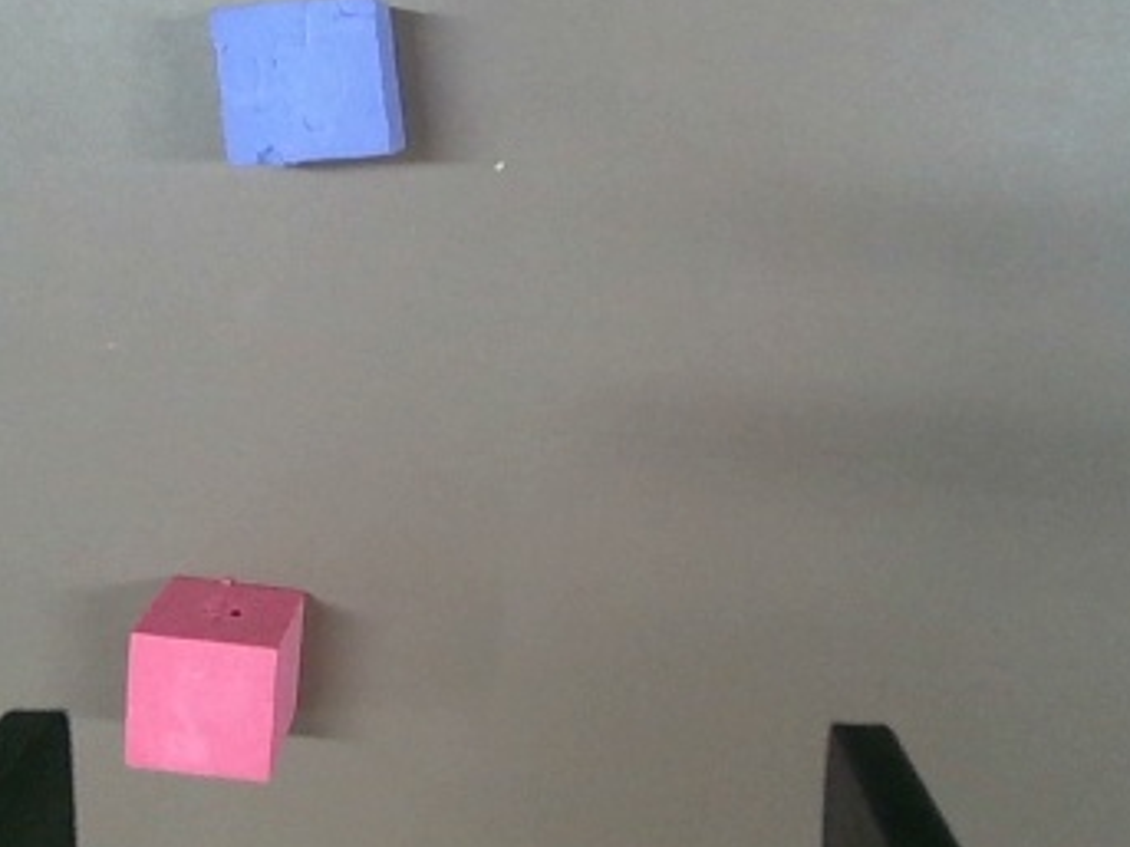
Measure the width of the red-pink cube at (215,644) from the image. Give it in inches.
Around 2.6 inches, I'd say.
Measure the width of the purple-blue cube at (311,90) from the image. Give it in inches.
Around 2.6 inches, I'd say.
